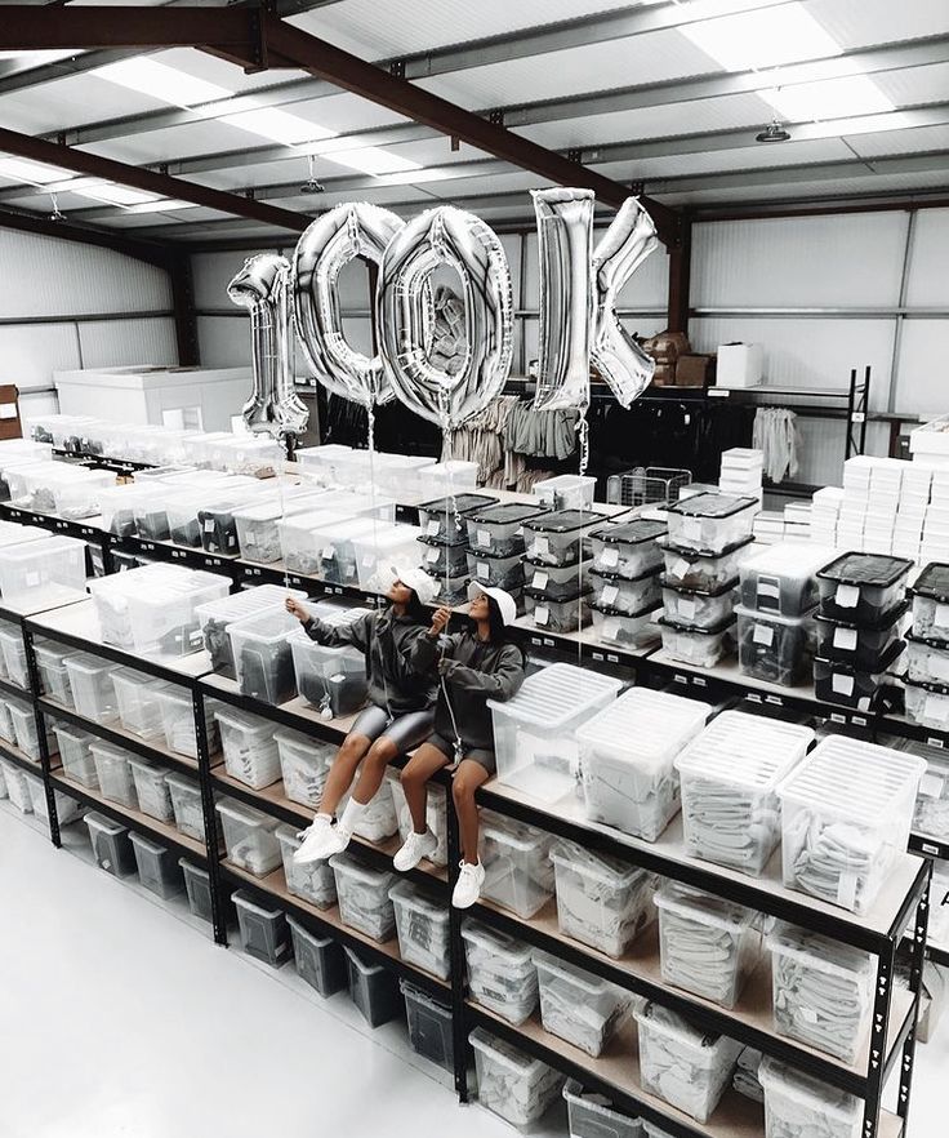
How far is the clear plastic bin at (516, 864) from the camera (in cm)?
323.8
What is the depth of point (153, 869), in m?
4.711
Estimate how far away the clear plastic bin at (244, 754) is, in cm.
409.8
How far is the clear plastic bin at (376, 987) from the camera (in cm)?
386.1
